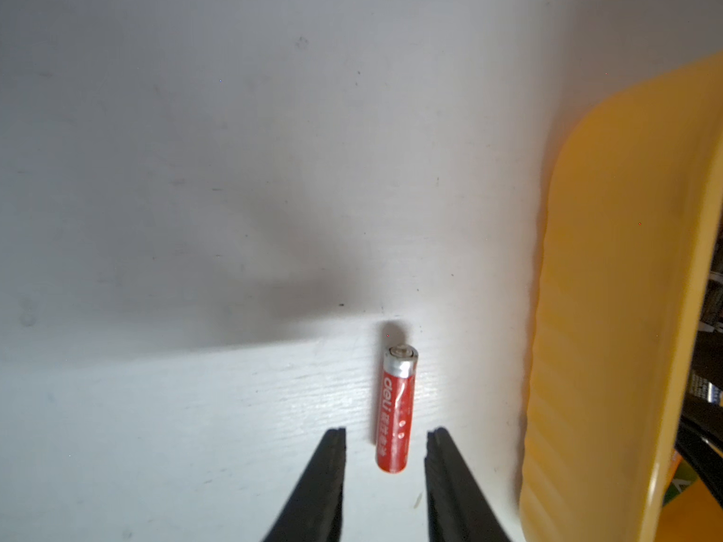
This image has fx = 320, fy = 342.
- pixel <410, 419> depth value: 5.0 inches
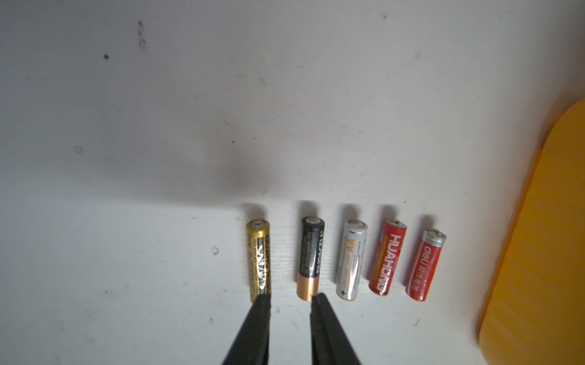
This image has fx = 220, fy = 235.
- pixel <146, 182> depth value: 4.5 inches
